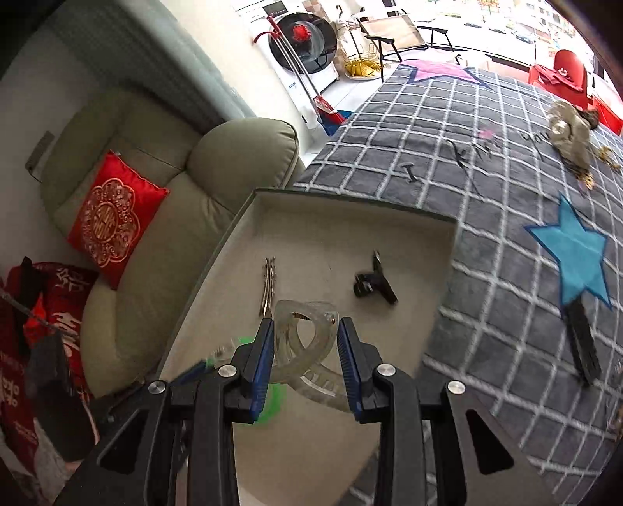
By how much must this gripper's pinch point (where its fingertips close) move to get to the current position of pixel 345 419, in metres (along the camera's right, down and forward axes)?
(0.028, 0.075, 0.018)

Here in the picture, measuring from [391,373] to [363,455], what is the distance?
0.375 feet

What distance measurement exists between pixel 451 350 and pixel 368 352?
3.93 inches

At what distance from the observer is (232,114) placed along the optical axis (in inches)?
27.91

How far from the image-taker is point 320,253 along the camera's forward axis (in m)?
0.215

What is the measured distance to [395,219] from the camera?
0.177 meters

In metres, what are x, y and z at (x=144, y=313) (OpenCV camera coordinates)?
(-0.391, 0.116, 0.482)

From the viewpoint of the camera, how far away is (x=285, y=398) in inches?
6.74

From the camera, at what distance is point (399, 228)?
0.179 m

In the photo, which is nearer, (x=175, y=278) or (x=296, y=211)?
(x=296, y=211)

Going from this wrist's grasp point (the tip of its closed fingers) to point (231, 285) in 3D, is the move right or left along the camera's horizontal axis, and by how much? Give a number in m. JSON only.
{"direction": "left", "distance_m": 0.077}

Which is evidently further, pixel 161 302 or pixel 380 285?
pixel 161 302

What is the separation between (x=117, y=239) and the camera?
0.622 m

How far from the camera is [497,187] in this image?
0.557 ft

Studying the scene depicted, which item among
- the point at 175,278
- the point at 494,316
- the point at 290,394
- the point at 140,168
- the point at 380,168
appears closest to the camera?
the point at 494,316

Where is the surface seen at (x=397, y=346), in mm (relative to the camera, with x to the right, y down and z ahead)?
(66, 57, 155)

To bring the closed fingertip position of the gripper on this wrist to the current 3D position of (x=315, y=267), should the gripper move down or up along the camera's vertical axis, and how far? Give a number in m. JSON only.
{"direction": "up", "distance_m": 0.036}

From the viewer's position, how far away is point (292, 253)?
0.228 metres

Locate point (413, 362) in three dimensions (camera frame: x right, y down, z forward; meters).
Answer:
(0.076, 0.067, 0.146)

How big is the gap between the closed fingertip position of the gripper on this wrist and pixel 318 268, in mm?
88

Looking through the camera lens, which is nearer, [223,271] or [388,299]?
[388,299]

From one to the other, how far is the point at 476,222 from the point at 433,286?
7.7cm

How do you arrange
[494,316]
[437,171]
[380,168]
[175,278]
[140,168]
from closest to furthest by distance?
[494,316]
[437,171]
[380,168]
[175,278]
[140,168]

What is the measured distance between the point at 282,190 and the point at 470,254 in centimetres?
18.5

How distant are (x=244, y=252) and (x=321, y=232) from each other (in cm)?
8.7

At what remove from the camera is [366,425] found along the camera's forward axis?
0.458ft

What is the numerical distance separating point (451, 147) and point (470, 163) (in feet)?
0.106
